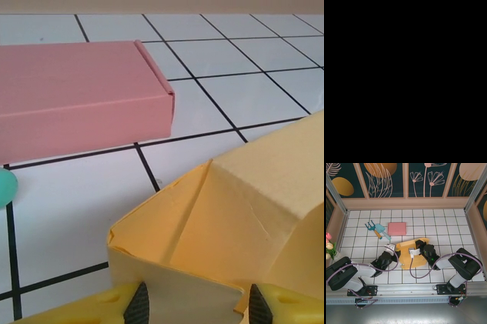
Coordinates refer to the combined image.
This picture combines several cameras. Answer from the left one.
how far in front of the tool tip is the pink box at x=58, y=92, along the approach
(in centimetres) Roughly is fine. Answer: Roughly 16 cm
The pink box at x=58, y=92 relative to the end effector axis, up/down, as seen from the wrist camera? (in centimetres) Roughly is fine. Answer: 3 cm up
left or right to line up w/ the pink box at x=58, y=92? Answer: Left
